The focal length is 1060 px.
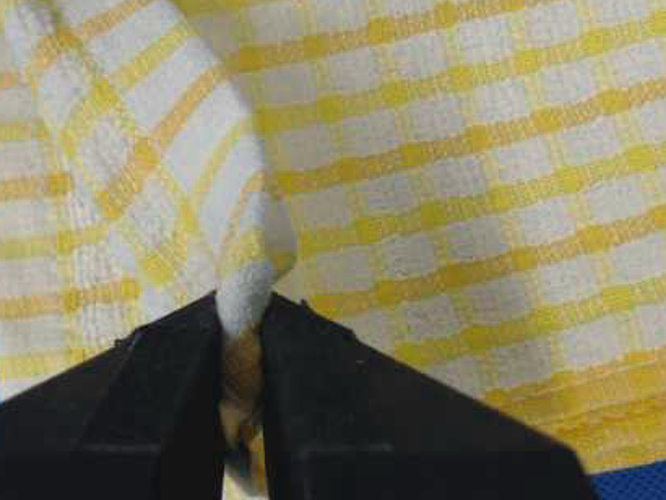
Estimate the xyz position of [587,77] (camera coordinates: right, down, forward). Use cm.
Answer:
(5.2, -3.6, 22.3)

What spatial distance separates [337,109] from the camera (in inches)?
8.65

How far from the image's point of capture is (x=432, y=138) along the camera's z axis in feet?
0.716

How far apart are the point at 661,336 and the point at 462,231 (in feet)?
0.139

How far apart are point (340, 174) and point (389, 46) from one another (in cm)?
3.0

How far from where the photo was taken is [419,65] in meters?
0.223

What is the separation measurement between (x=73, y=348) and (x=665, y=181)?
121mm

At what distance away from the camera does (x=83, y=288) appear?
0.208 metres

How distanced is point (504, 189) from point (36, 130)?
97 millimetres

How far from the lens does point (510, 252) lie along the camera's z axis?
210mm

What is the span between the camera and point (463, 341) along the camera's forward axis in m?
0.206

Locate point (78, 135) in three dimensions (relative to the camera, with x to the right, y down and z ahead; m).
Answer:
(-0.051, -0.023, 0.209)

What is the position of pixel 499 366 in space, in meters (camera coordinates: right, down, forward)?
(0.032, 0.022, 0.204)

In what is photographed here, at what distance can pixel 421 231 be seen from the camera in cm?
21.2

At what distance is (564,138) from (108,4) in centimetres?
9.6

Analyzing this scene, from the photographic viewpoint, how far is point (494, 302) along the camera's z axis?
8.17 inches

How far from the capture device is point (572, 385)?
202 millimetres

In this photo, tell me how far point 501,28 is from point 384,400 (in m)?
0.143
